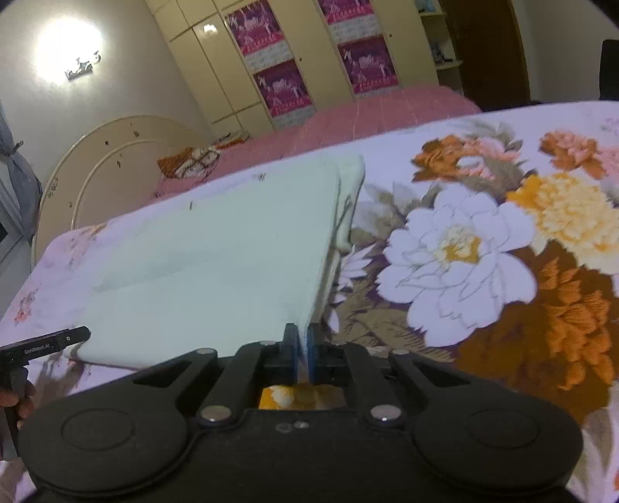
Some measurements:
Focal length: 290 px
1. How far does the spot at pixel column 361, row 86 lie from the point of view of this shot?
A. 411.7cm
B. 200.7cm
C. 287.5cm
B
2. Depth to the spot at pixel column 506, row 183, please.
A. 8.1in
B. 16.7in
A
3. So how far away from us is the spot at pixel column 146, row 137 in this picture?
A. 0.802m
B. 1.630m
B
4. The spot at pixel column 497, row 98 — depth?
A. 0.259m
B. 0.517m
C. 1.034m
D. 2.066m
D
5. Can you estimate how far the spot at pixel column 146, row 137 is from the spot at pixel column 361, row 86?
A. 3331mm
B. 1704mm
B
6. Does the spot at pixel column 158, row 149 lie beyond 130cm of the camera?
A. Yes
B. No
A
